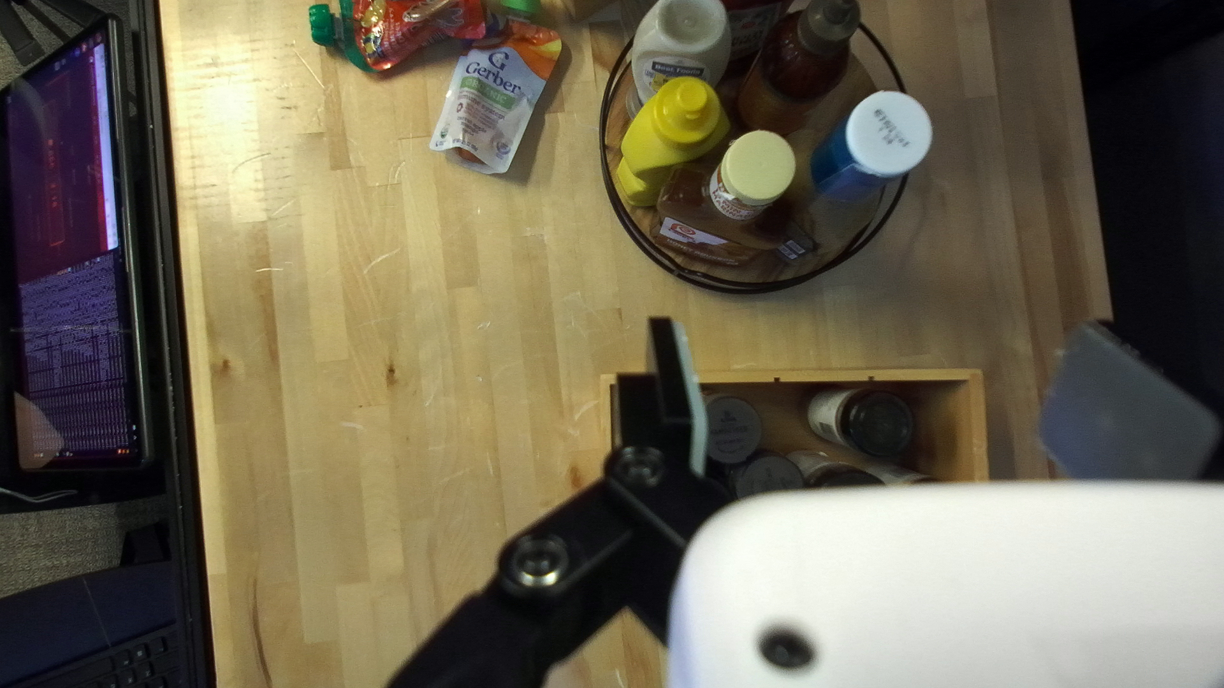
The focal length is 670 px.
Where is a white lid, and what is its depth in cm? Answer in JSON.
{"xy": [890, 123], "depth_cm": 32.0}
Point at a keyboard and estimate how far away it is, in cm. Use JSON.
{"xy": [129, 660], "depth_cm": 70.8}
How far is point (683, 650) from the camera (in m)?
0.08
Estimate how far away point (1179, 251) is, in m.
0.67
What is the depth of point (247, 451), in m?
0.54
